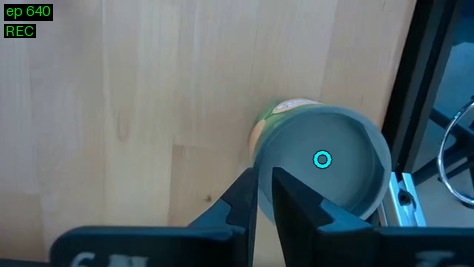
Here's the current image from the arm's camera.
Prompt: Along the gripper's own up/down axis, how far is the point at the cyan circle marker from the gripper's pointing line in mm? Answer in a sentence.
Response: According to the wrist camera, the point at the cyan circle marker sits relative to the claw's center line at 4 mm up.

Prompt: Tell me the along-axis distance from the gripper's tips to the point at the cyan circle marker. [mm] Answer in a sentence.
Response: The remaining forward travel before the fingers are even with the point at the cyan circle marker is 12 mm.

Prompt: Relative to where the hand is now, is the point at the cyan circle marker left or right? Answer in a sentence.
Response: To center on the point at the cyan circle marker, the arm must translate right.

